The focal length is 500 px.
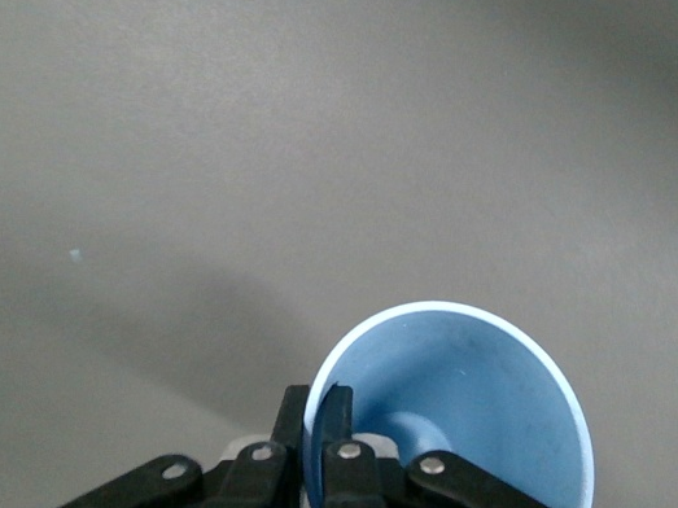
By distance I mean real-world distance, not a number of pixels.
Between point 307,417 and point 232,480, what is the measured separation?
0.123ft

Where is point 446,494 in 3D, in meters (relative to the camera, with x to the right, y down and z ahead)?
(0.022, 0.049, 0.102)

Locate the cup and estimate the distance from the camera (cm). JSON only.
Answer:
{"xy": [463, 424], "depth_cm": 20.1}

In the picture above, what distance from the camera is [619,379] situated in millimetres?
320

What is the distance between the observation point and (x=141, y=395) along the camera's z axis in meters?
0.327

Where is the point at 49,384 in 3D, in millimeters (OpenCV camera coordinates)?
(-187, 84, 329)

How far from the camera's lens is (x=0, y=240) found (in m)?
0.330

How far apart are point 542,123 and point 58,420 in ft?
1.207

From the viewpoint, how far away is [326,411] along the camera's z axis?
0.145m

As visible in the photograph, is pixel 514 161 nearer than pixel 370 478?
No

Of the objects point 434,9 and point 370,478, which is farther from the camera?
point 434,9

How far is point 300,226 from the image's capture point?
32.5 centimetres

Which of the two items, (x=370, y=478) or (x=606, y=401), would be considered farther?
(x=606, y=401)

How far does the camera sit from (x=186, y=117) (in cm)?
32.7

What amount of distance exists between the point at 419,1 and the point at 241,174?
0.161 m

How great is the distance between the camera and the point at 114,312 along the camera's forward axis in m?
0.328

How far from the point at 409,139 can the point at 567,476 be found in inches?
8.94

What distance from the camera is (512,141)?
0.321 metres
